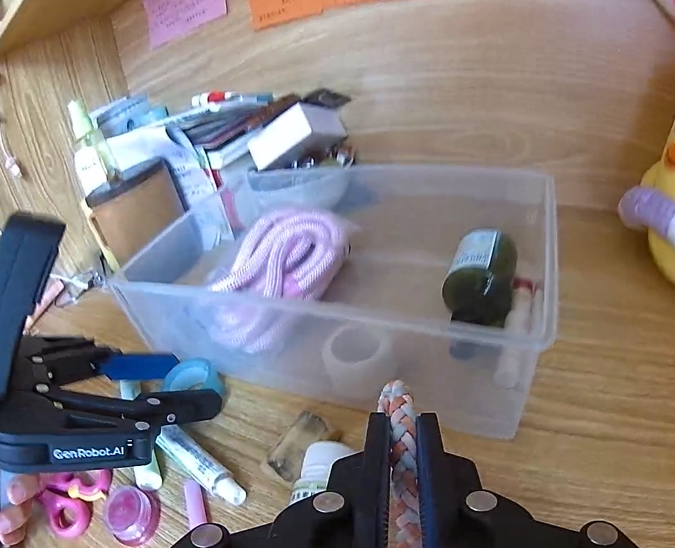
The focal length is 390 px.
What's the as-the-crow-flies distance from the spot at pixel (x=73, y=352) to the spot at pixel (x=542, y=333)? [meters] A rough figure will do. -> around 0.25 meters
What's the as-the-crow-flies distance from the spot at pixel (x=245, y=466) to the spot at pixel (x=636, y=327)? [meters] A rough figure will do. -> around 0.25 meters
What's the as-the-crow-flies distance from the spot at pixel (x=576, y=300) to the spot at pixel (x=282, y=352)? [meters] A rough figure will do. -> around 0.19 meters
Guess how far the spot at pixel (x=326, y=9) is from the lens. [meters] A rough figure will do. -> around 0.33 meters
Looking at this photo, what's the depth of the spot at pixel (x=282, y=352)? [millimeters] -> around 191 millimeters
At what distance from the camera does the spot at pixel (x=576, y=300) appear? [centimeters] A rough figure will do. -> around 23 centimeters
